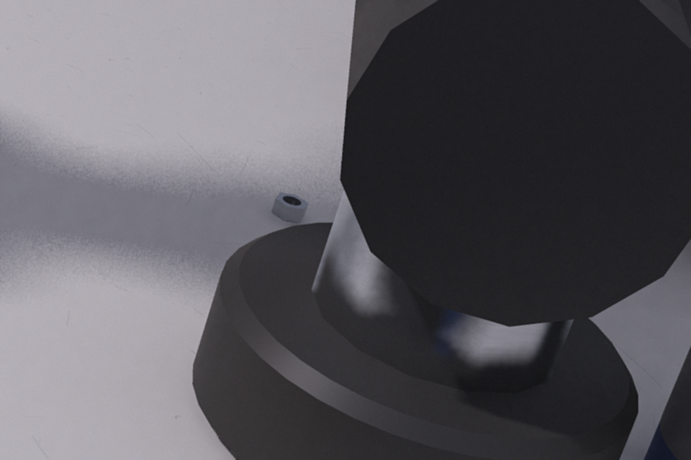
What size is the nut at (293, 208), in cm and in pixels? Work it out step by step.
Actual size: about 1.0 cm
Edges: (274, 202), (305, 212)
Size in the image = sqrt((305 - 274)^2 + (212 - 202)^2) = 33 px
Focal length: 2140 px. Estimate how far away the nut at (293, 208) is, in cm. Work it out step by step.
Depth = focal length * actual size / size in the image = 2140 * 1.0 / 33 = 64.8 cm
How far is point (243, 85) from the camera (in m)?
0.758
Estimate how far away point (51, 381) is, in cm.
54.0
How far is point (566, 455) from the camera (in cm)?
51.7
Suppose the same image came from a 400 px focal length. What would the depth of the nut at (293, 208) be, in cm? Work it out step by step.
Depth = focal length * actual size / size in the image = 400 * 1.0 / 33 = 12.1 cm
